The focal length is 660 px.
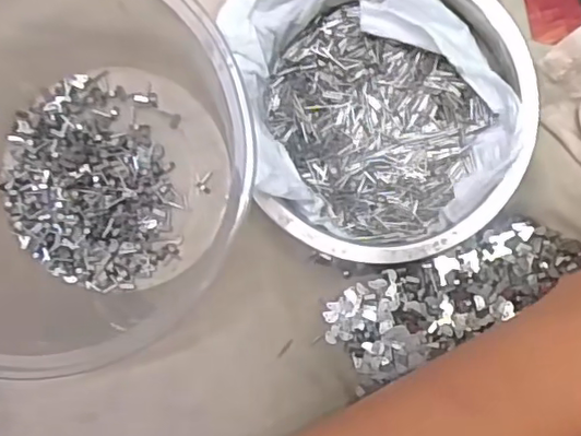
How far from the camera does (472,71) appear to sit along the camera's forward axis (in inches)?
10.56

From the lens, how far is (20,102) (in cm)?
30.2

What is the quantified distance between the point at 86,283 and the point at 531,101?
202 millimetres

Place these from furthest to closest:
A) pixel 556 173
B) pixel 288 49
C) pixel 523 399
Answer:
pixel 288 49
pixel 556 173
pixel 523 399

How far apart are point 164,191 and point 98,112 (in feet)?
0.142

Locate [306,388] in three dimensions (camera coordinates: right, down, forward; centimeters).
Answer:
(0.8, 7.3, 27.7)

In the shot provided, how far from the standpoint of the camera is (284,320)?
11.07 inches

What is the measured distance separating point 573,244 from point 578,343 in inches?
4.25

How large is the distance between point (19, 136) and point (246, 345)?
0.131m

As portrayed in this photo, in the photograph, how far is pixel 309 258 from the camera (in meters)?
0.287

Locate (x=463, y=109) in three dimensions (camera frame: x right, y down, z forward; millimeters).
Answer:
(76, -46, 281)

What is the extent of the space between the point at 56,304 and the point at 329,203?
0.121m

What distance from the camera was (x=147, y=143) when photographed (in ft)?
0.987

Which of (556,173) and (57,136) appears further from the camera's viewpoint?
(57,136)

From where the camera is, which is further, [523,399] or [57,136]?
[57,136]

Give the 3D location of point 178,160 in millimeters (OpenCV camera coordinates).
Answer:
(-47, -24, 303)

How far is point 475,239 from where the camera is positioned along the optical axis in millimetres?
272

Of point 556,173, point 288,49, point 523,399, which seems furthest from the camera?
point 288,49

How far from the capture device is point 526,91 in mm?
257

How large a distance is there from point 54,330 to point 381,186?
150mm

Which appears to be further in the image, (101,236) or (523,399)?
(101,236)

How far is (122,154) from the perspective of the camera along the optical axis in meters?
0.300

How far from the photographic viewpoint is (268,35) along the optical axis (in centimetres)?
27.3
